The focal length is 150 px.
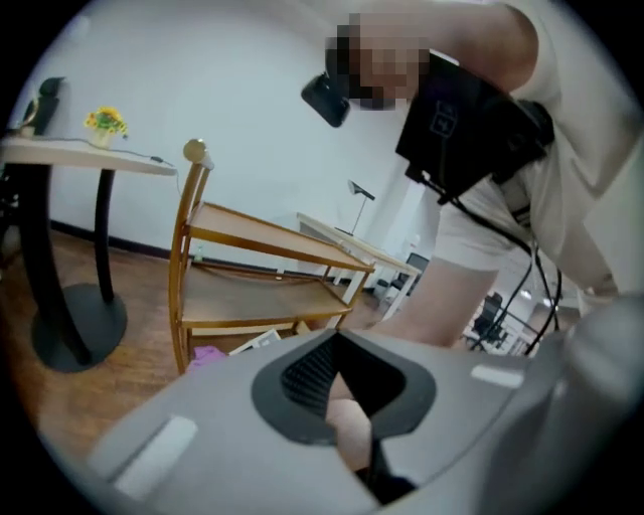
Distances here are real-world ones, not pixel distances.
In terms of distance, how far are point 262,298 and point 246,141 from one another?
1086 mm

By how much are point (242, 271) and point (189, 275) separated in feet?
0.65

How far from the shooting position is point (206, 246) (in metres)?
1.06

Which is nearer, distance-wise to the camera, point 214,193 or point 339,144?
point 214,193

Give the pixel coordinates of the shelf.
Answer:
[271,236]

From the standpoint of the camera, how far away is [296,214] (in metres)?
1.37

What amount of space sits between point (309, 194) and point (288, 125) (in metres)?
0.62

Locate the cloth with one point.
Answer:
(206, 355)

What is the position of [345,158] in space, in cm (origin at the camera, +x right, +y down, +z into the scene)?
(21.6, -98.4, 136.9)

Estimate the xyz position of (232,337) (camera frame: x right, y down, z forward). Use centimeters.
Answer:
(-46.8, 42.0, 65.6)

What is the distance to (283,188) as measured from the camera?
1194mm

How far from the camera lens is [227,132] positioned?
75.3 cm

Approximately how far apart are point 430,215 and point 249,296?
3.85m

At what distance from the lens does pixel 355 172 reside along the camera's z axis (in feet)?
4.97

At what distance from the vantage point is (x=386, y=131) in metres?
1.45

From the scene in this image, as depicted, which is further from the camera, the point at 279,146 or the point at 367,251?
the point at 279,146

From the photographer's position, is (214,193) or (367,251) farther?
(214,193)

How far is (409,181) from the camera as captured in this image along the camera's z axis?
5.962 feet

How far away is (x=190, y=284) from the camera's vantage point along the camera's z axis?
34.2 cm
